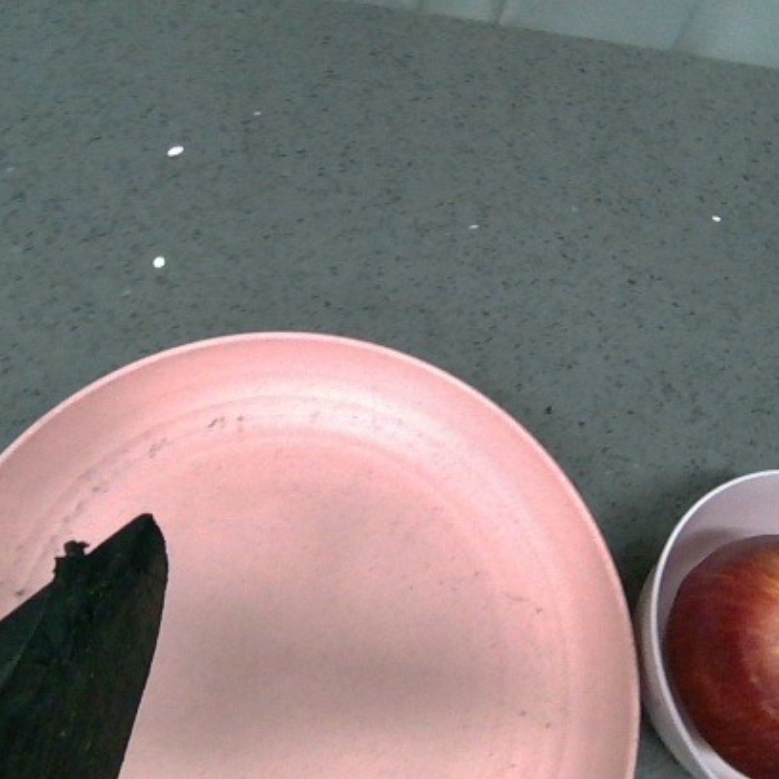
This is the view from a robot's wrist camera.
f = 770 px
Q1. After giving the photo a quarter turn to the right, is the gripper above or below the apple?
Options: above | below
A1. above

Q2. Is 'go right' good advice for getting the gripper to the apple, judging by the camera view?
Options: no | yes
A2. yes

Q3. In photo terms, if a rope tied to the bowl @ x=778, y=499 is pulled rightwards, does the bowl @ x=778, y=499 move away from the centre or toward the centre?
Options: away from the centre | toward the centre
A3. away from the centre

